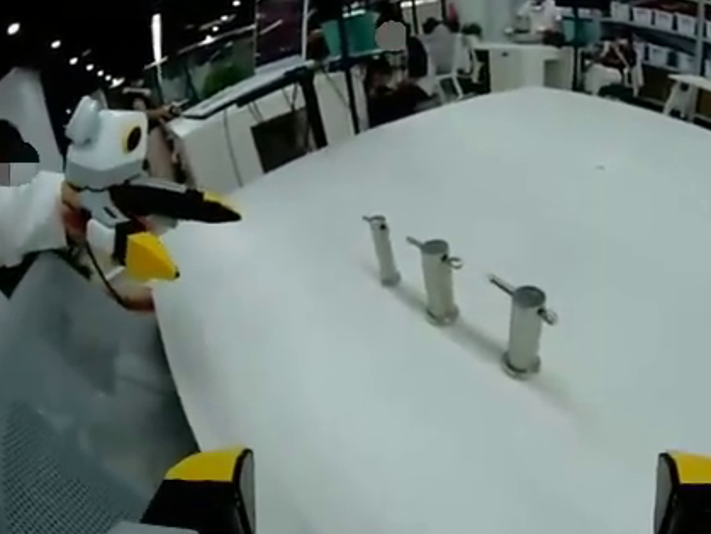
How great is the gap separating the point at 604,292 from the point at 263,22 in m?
1.008

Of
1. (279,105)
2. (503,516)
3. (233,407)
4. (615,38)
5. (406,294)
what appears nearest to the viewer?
(503,516)

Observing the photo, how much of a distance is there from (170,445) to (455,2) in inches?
234.18

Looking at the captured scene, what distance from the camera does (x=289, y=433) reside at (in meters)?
0.224

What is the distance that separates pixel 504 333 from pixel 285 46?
2.582 ft

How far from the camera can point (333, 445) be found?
20.9 cm

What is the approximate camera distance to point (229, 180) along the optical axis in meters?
2.107

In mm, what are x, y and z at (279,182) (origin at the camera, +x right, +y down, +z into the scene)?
(-138, -148, 616)

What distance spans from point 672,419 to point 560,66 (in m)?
4.143

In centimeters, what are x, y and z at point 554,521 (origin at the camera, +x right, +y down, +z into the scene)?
(9.6, 13.3, 13.2)

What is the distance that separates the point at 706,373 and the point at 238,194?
0.687 m

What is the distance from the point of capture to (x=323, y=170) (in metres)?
0.609

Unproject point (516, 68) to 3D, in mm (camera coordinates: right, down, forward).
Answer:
(1403, -1946, 2827)

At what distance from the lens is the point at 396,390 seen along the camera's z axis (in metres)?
0.230

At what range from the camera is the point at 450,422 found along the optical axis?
0.657 feet

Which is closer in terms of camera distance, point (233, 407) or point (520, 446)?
point (520, 446)

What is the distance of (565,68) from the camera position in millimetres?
3013

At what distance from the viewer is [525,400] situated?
19.6 cm

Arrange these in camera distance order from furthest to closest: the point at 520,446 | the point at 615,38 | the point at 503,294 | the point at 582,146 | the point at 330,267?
the point at 615,38 > the point at 582,146 > the point at 330,267 > the point at 503,294 > the point at 520,446

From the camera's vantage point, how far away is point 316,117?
0.954m

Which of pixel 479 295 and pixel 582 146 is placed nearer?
pixel 479 295

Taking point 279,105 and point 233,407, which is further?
point 279,105

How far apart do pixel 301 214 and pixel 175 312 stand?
0.684 feet
